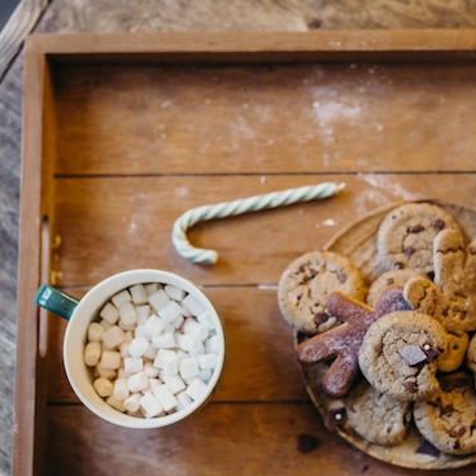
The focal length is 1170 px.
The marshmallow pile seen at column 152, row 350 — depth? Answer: 674 millimeters
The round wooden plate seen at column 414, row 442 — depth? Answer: 687 millimeters
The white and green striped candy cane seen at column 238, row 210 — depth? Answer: 708 millimeters
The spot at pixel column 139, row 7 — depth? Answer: 751 millimeters
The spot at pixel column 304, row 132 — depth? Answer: 723 millimeters
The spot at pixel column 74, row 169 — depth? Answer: 722 millimeters
